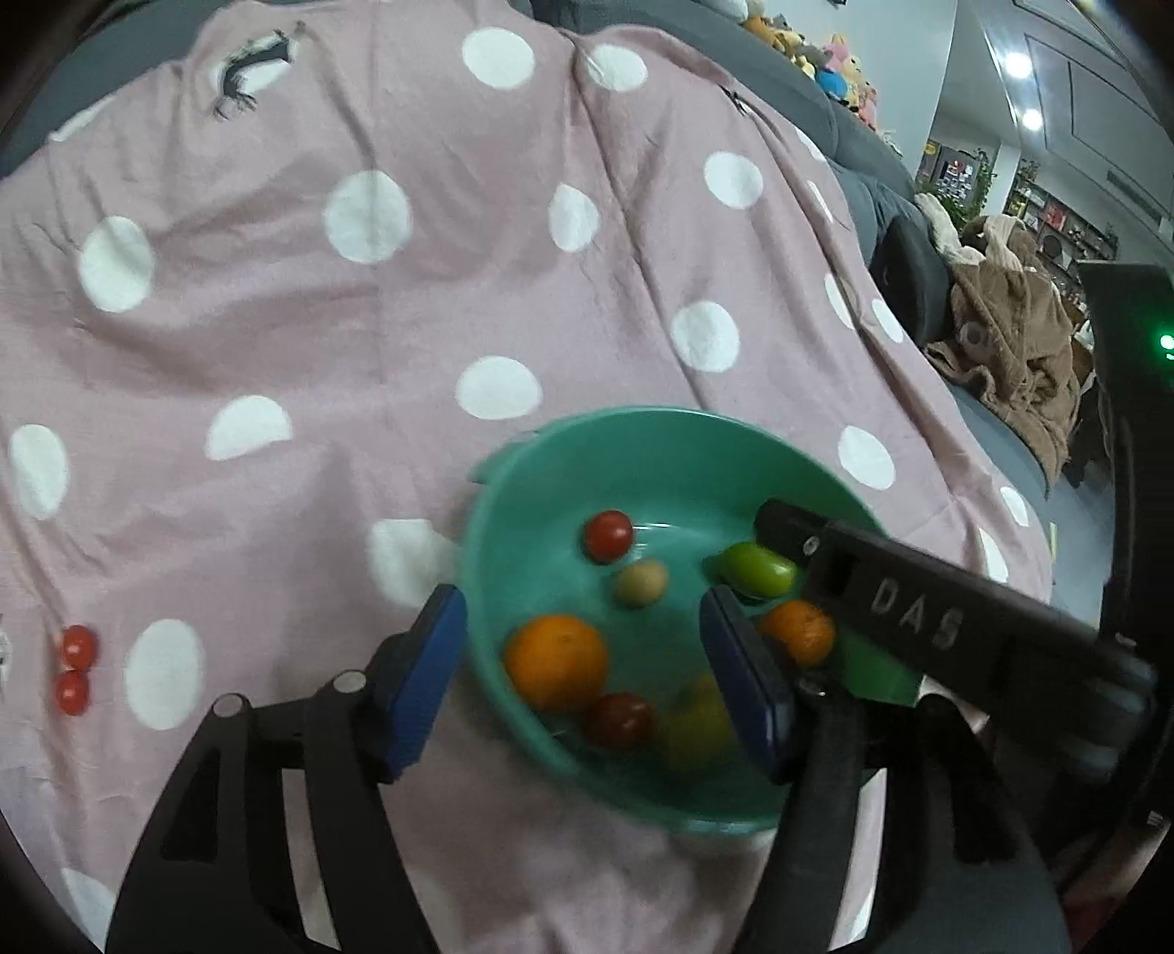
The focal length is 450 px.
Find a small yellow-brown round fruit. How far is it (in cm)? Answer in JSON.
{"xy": [642, 584], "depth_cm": 22.8}
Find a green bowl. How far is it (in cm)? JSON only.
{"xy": [690, 478], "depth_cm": 26.0}
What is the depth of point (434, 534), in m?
0.24
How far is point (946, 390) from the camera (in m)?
0.47
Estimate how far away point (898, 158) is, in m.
0.85
